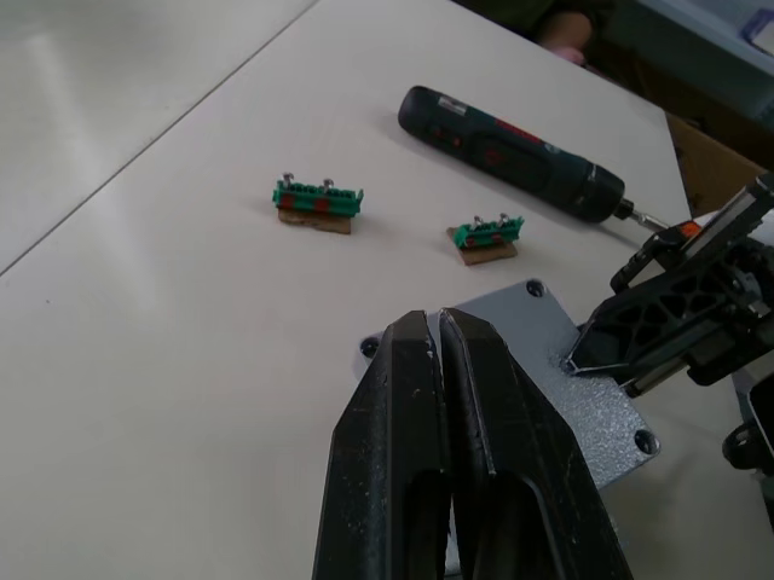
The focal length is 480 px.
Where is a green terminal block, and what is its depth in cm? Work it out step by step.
Pixel: (323, 198)
Endpoints: (274, 189), (361, 202)
Apparent size = sqrt((361 - 274)^2 + (202 - 189)^2) = 88 px
Real size ≈ 4.8 cm
Distance = focal length * real size / apparent size = 480 * 4.8 / 88 = 26.2 cm
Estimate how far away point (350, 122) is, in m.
0.342
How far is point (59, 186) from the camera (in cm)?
23.4
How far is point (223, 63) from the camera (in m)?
0.339
